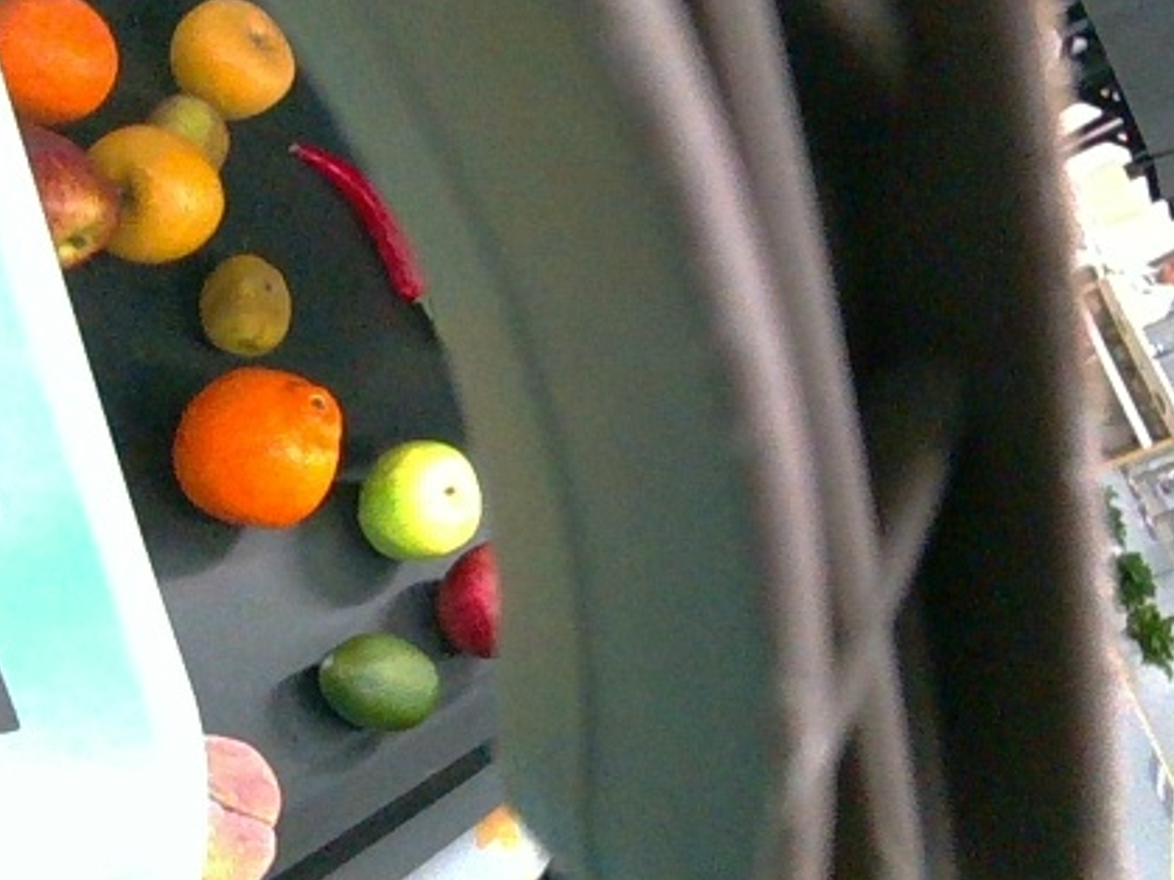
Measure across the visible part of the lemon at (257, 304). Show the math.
Real size ≈ 5.1 cm
Endpoints: (200, 304), (289, 304)
Size in the image = 289 - 200 = 89 px
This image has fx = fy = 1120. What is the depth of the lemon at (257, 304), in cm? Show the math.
Distance = focal length · real size / size in the image = 1120 · 5.1 / 89 = 64.2 cm
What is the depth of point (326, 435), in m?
0.625
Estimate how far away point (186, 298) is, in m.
0.668
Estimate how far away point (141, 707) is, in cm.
22.2
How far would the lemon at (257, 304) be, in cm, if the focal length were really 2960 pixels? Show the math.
Distance = focal length · real size / size in the image = 2960 · 5.1 / 89 = 169.6 cm
